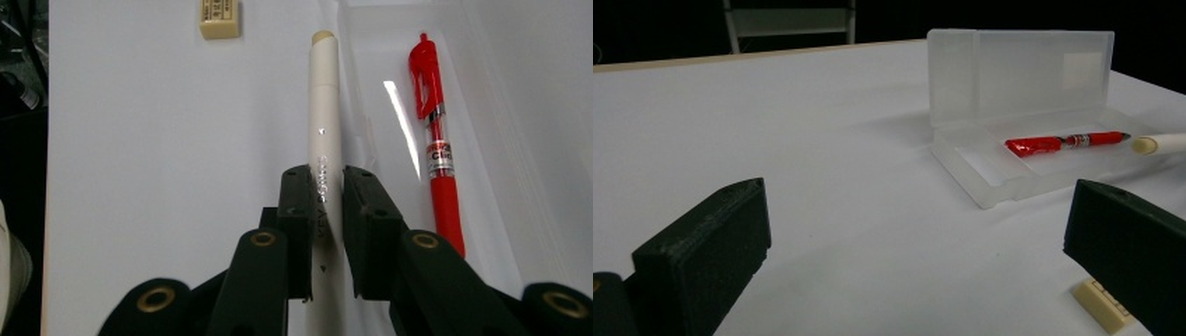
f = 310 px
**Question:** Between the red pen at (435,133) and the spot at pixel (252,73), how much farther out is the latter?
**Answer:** Roughly 2.6 centimeters farther from the camera.

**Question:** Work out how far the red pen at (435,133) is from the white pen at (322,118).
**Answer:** Estimated: 8.9 centimeters.

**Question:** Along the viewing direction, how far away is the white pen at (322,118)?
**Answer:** Depth: 9.7 centimeters.

